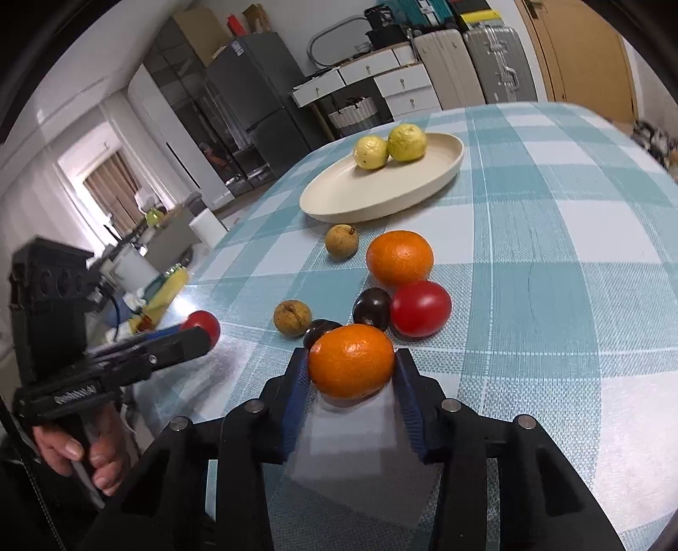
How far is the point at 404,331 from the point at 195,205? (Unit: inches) 69.7 in
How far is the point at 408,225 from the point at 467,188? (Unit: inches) 2.8 in
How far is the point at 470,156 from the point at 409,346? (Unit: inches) 9.4 in
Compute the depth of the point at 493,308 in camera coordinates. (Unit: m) 0.123 m
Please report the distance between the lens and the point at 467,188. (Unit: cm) 20.4 cm
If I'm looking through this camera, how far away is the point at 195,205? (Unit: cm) 142.3 cm
